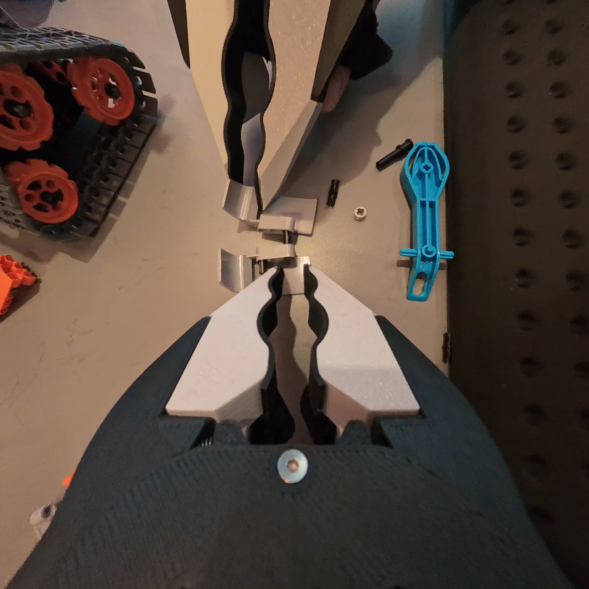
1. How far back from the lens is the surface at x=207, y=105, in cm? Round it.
13 cm
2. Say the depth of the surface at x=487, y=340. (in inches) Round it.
5 in
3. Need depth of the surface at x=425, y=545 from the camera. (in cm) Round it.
4 cm
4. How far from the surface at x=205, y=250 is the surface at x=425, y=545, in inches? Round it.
6 in
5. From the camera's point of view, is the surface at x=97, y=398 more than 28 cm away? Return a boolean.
false
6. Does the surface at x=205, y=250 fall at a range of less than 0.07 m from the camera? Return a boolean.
false
